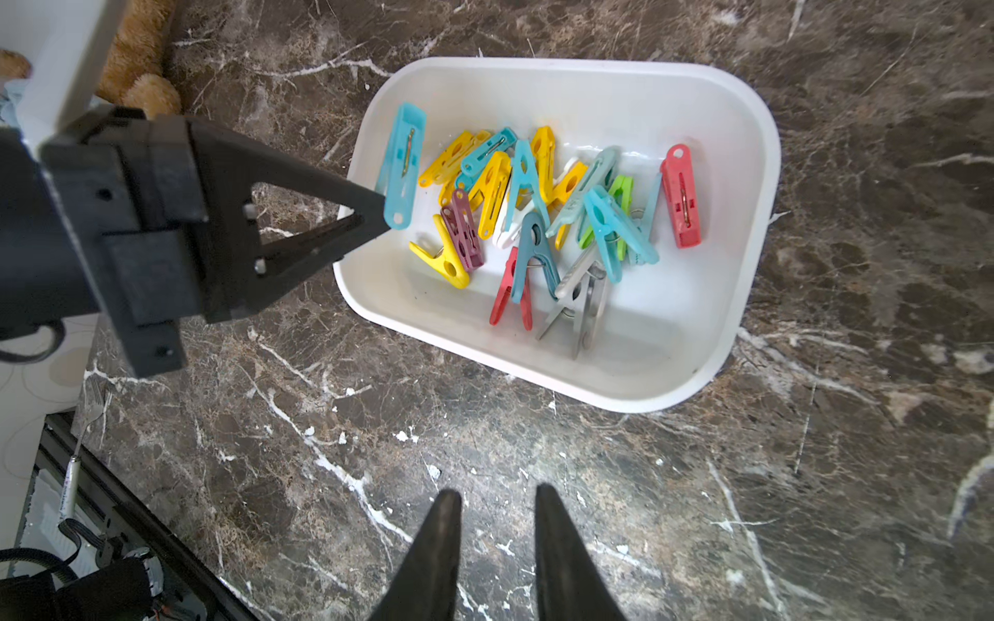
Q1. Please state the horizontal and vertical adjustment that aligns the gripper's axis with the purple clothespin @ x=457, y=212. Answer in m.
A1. The gripper should go 0.030 m left and 0.032 m up.

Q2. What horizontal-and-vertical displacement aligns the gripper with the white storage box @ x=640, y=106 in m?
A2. I'd say 0.081 m right and 0.095 m up.

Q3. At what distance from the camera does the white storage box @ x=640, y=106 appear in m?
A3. I'd estimate 0.199 m.

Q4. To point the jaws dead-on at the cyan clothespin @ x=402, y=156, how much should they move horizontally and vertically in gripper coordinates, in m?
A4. The alignment correction needed for the cyan clothespin @ x=402, y=156 in the end effector's frame is 0.046 m left and 0.074 m up.

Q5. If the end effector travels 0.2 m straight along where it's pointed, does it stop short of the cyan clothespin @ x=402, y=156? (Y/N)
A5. N

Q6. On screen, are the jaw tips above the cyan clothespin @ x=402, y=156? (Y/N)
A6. N.

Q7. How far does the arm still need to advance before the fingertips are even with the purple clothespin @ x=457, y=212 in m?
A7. 0.196 m from the fingertips.

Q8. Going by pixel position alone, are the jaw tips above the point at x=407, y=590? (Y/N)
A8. Y.

